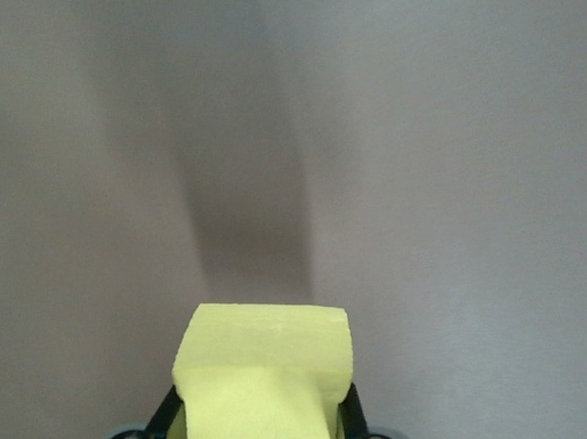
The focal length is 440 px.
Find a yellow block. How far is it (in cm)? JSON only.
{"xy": [262, 372], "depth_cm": 14.1}
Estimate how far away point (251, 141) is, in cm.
26.4
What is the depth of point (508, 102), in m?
0.238
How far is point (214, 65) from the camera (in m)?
0.258
